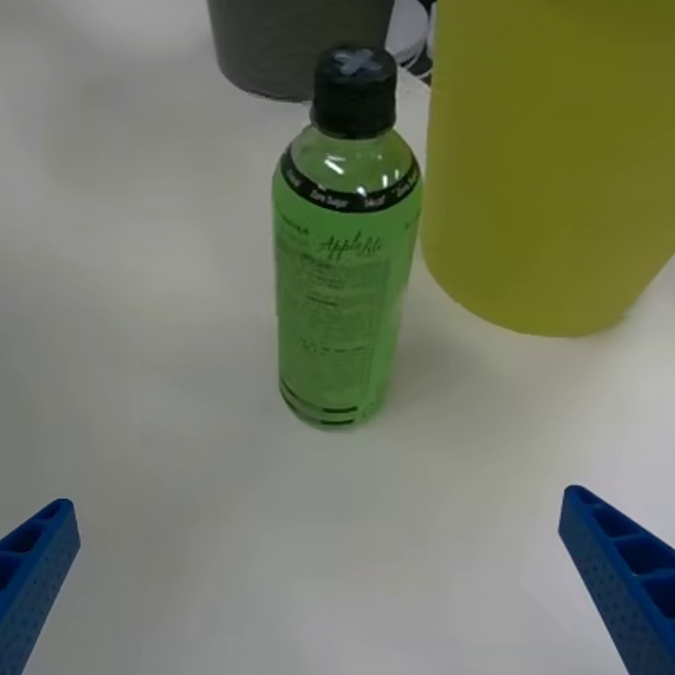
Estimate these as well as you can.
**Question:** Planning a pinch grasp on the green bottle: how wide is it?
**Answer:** about 5.8cm

